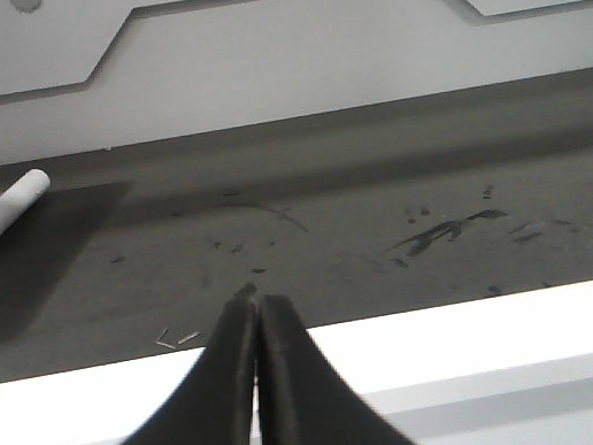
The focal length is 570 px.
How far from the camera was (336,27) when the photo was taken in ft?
3.27

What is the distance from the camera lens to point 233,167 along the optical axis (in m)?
0.82

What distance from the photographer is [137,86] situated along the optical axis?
988mm

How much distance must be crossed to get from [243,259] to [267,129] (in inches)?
19.84

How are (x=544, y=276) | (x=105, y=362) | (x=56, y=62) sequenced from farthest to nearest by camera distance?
(x=56, y=62) > (x=544, y=276) > (x=105, y=362)

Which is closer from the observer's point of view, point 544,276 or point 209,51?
point 544,276

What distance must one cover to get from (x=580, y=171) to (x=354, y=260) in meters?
0.30

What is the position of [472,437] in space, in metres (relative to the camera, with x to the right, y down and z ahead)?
(0.110, 0.135, 0.374)

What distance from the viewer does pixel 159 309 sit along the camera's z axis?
470 millimetres

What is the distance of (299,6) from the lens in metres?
0.97

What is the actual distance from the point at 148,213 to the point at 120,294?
7.75 inches

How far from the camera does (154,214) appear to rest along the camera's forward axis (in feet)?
2.22

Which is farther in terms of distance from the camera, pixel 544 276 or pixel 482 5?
pixel 482 5

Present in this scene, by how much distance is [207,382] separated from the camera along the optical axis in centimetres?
8.3

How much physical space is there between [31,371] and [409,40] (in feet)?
2.80

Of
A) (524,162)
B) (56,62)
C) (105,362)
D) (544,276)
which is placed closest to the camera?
(105,362)

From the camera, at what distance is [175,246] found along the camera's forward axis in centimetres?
58.3

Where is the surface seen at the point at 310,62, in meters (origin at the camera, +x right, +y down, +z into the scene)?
(0.026, -0.290, 1.017)

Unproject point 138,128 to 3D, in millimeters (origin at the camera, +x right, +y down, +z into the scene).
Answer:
(-292, -174, 1021)

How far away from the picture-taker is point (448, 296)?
0.44 metres

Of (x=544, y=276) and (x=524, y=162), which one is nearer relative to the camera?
(x=544, y=276)

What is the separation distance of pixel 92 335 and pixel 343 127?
1.999 ft

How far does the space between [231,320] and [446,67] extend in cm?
104.3
